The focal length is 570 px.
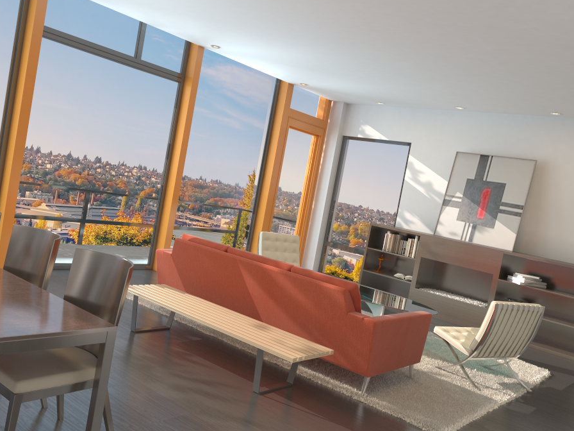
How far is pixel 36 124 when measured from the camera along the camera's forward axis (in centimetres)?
646

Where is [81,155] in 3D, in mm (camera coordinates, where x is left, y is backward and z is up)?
(2484, -6939, 724)

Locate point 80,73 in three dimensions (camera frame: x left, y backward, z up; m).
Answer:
(2.43, -6.75, 1.67)

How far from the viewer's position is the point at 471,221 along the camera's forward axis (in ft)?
27.3

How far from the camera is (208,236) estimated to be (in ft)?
28.8

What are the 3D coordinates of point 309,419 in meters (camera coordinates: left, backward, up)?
(-0.15, -3.74, -1.35)

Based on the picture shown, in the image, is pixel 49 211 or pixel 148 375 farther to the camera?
pixel 49 211

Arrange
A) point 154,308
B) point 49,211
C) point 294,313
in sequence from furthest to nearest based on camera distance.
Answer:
point 49,211
point 154,308
point 294,313

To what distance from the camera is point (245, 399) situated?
3896 millimetres

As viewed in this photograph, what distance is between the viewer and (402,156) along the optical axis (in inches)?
377

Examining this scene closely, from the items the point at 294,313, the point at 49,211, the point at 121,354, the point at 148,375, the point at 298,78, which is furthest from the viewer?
the point at 298,78

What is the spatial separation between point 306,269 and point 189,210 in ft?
13.5

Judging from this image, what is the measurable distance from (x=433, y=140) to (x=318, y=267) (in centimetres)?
309

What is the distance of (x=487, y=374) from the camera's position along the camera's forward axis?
18.0 ft

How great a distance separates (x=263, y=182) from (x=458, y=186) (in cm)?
311

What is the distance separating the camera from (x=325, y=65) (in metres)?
7.50

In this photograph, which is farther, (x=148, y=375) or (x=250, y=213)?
(x=250, y=213)

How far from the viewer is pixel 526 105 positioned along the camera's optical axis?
763 cm

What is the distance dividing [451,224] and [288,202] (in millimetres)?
2888

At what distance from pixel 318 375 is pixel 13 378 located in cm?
266

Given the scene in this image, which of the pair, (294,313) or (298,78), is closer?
(294,313)

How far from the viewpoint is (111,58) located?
699cm

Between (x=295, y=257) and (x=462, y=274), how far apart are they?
239cm
